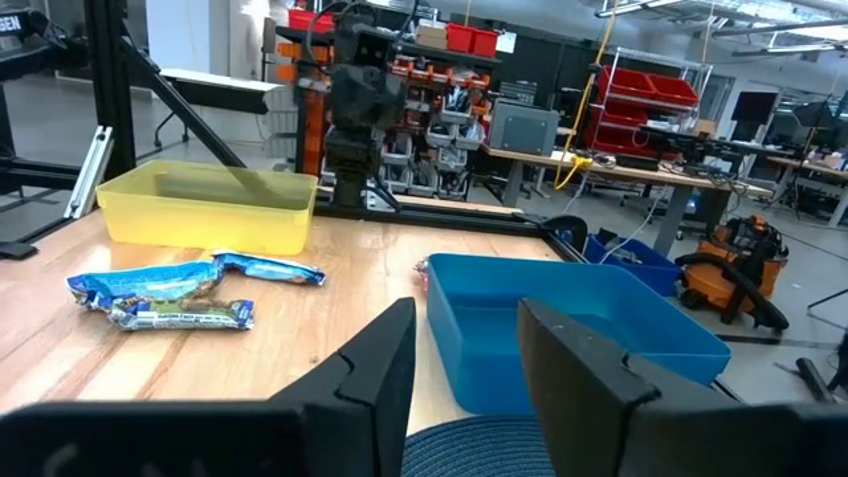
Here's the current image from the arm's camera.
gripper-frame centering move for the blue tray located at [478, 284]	right 49mm, down 174mm
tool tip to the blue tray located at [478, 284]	408mm
